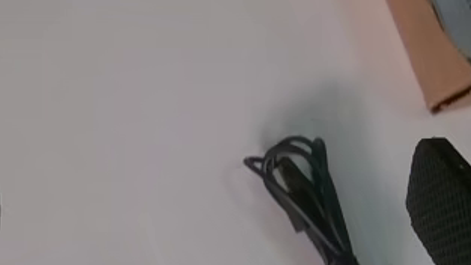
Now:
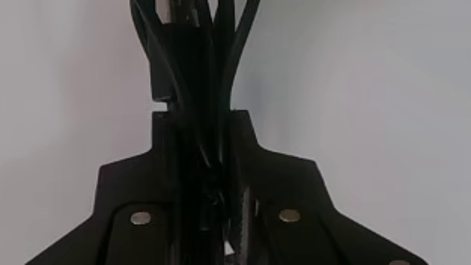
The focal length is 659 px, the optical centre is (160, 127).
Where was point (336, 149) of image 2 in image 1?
out of view
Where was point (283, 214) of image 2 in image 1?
on the gripper
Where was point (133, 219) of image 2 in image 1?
on the gripper
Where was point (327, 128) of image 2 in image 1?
out of view
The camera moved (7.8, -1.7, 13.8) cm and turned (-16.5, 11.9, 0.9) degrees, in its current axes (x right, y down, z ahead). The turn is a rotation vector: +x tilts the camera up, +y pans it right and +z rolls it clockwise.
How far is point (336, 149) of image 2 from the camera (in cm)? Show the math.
In image 1: out of view, so can't triangulate
Estimated depth ~ 23.7 cm
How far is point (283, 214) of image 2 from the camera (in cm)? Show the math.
In image 1: it moves with the camera, so can't triangulate
Estimated depth ~ 11.3 cm
